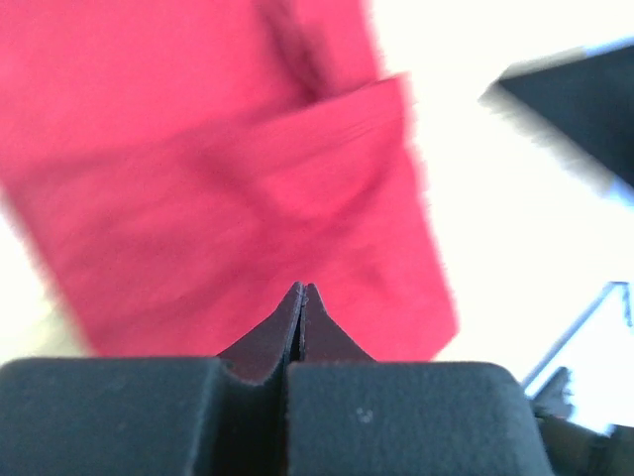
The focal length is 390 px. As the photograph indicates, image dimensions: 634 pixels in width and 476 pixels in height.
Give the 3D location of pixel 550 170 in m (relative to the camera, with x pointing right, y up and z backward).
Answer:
(0.262, 0.083, -0.437)

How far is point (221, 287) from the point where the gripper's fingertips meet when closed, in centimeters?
8.7

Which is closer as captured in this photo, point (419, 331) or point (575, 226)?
point (419, 331)

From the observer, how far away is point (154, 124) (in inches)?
7.64

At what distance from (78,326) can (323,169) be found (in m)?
0.162

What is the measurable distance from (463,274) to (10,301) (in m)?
0.323

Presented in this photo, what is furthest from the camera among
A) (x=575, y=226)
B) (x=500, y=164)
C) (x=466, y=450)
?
(x=575, y=226)

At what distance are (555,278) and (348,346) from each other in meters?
0.465

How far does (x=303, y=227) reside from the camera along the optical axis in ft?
0.810

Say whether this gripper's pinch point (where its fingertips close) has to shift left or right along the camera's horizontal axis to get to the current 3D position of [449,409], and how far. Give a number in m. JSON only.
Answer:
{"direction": "right", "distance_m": 0.017}

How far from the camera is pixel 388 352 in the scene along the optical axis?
0.303 meters

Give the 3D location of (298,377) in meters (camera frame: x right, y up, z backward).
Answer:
(-0.002, -0.012, -0.033)

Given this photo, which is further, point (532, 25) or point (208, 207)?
point (532, 25)

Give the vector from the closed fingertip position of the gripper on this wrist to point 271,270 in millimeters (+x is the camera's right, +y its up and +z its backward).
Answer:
(-23, 2, -89)

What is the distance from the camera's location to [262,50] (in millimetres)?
225

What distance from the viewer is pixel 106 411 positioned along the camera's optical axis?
31 mm

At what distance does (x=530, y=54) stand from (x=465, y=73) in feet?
0.389

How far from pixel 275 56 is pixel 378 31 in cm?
9.2

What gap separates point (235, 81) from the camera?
0.713ft

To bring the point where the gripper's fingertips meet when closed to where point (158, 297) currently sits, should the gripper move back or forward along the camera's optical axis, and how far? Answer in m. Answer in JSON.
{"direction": "forward", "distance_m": 0.051}

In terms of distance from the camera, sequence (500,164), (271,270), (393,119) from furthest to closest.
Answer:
(500,164), (393,119), (271,270)

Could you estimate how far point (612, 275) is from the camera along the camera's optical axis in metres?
0.568

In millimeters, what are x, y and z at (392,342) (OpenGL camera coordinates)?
(57, -78, -304)

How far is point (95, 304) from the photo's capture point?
18.4 centimetres

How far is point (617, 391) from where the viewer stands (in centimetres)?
60.1

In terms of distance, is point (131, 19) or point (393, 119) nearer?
point (131, 19)

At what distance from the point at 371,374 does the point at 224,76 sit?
0.707 ft
